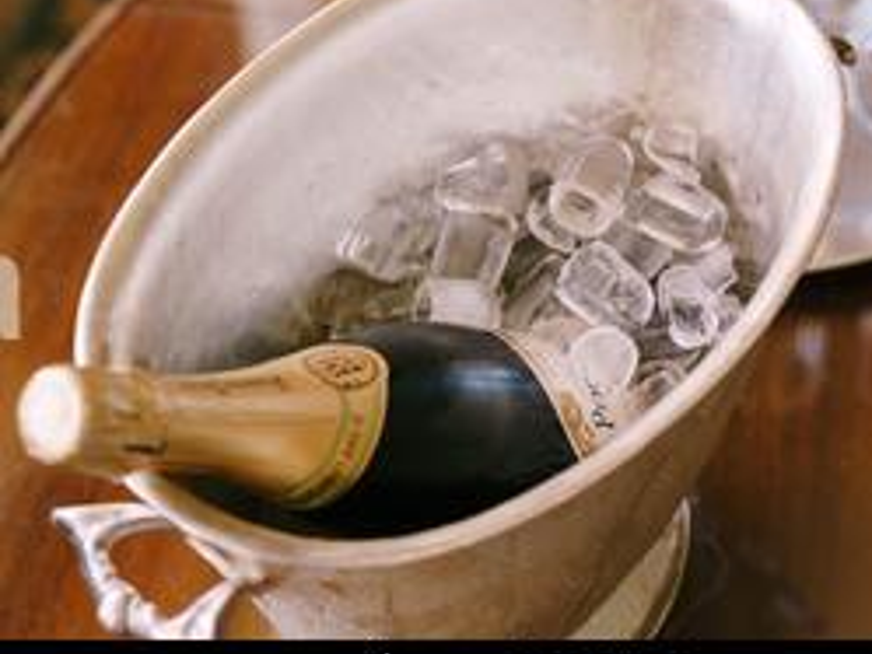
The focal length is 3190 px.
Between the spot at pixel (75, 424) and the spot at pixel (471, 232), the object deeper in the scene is the spot at pixel (471, 232).
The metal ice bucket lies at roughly 50 in from the camera.
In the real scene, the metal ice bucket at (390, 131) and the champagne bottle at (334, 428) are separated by 7 in, point to point.
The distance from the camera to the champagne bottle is 44 in.
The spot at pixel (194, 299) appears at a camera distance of 46 in.
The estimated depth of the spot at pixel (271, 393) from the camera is 44 in.
